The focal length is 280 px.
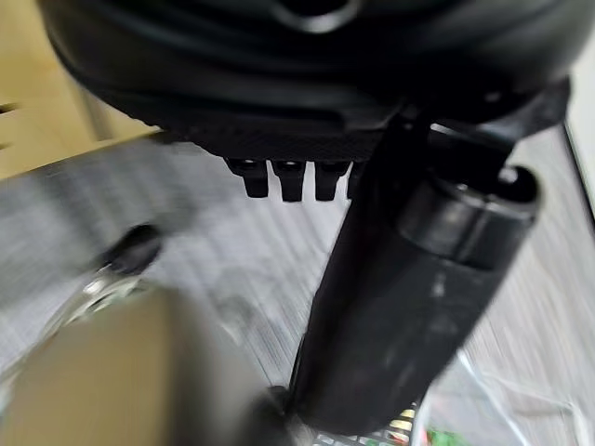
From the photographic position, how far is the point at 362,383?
0.07 m

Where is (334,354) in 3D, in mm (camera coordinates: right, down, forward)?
(5, 28, 65)

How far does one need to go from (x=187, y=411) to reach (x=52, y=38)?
0.13 m

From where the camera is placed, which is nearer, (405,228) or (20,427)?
(405,228)

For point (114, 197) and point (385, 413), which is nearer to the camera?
point (385, 413)

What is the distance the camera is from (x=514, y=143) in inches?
2.02

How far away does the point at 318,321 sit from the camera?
6.8 cm

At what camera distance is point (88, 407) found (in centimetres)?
9.7

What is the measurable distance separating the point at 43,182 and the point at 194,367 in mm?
608

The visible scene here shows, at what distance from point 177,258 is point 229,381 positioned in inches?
21.66

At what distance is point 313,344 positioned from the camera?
0.07m

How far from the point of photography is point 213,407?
11.7 centimetres

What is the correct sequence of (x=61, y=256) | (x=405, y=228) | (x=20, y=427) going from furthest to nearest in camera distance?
(x=61, y=256) → (x=20, y=427) → (x=405, y=228)

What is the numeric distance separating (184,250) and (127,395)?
571 millimetres

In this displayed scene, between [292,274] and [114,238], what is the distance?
40.4cm

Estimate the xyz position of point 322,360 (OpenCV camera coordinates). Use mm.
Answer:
(2, 31, 69)

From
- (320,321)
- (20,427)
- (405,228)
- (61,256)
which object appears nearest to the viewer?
(405,228)

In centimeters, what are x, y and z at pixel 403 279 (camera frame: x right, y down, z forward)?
(1.6, 0.8, 5.0)

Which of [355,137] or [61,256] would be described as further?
[61,256]

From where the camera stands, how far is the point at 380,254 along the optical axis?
0.165 ft

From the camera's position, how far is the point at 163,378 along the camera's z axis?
13.4cm

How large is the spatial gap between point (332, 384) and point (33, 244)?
0.68m

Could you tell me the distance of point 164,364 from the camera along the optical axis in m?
0.14
